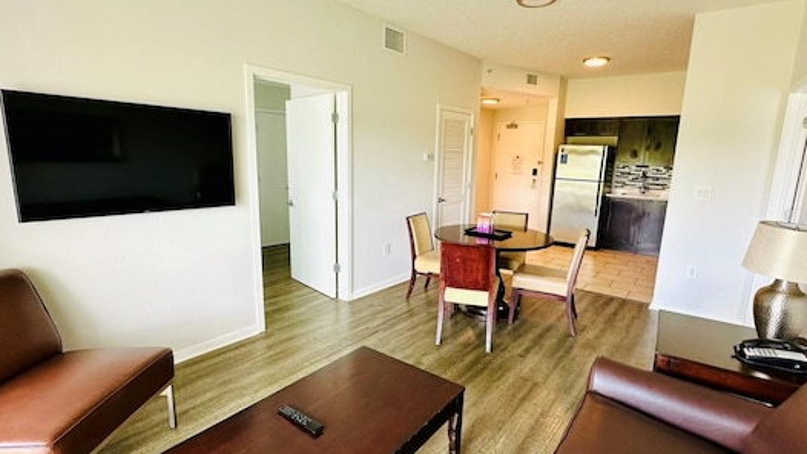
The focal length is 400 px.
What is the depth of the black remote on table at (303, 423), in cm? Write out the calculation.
Endpoints: (280, 406), (322, 434)
Real size ~ 19.3 cm
Apparent size = sqrt((322 - 280)**2 + (434 - 406)**2) = 50 px
Distance from the camera = focal length * real size / apparent size = 400 * 19.3 / 50 = 154.4 cm
